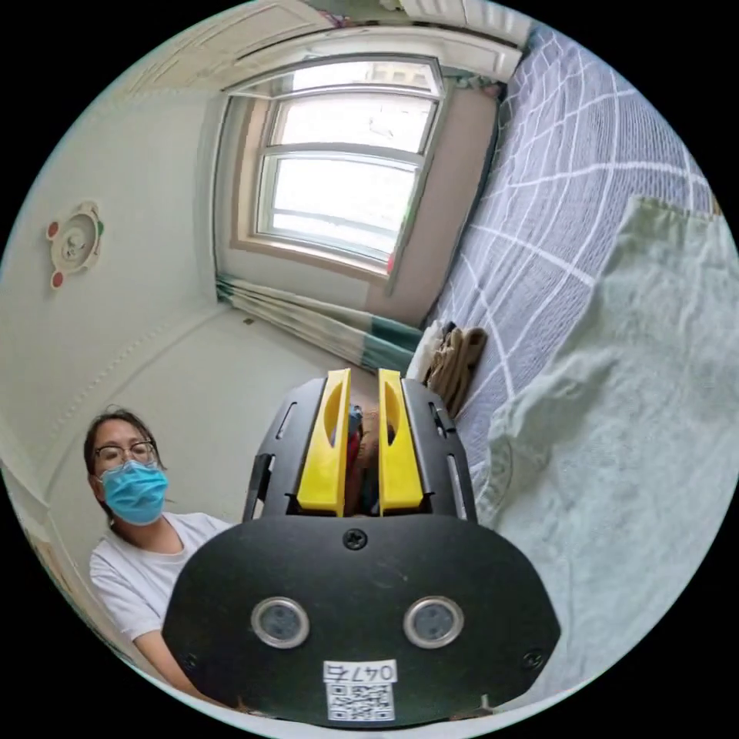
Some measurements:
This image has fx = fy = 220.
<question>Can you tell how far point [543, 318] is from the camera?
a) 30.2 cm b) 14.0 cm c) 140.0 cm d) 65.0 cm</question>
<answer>a)</answer>
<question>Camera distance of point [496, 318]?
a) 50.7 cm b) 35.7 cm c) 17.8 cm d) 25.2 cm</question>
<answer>a)</answer>
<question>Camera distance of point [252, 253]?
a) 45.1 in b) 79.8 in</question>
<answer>b)</answer>
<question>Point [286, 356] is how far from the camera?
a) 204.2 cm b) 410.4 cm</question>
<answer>a)</answer>
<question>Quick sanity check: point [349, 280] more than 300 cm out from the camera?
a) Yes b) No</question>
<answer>b)</answer>
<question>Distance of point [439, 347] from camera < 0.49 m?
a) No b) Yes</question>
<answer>a)</answer>
